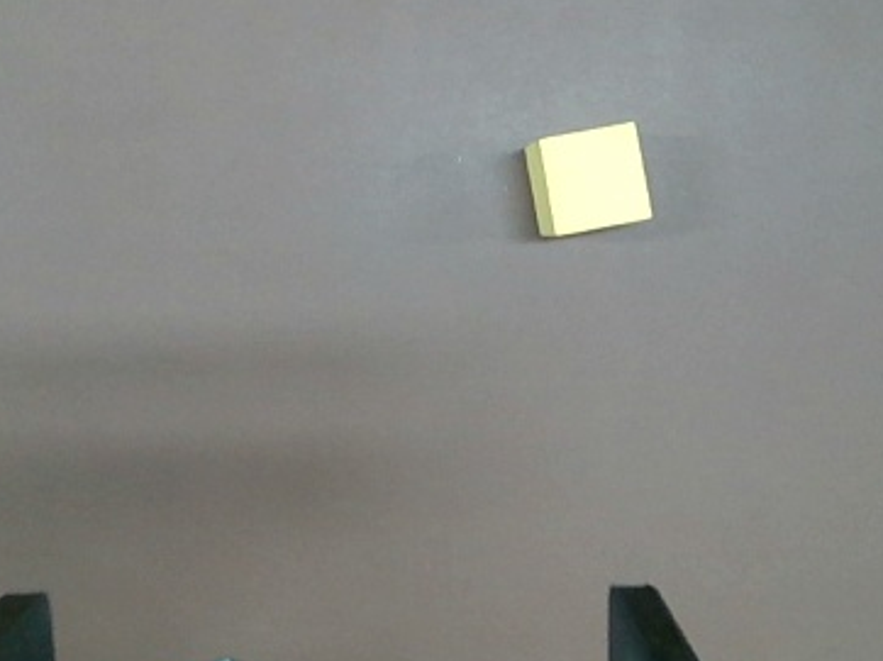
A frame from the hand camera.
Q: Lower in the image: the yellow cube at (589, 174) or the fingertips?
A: In the image, the fingertips appear lower than the yellow cube at (589, 174).
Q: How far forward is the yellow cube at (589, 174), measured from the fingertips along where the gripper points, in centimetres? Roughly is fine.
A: Roughly 40 cm ahead of the tips.
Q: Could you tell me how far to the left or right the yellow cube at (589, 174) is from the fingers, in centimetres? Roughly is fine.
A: 13 cm right, more or less.
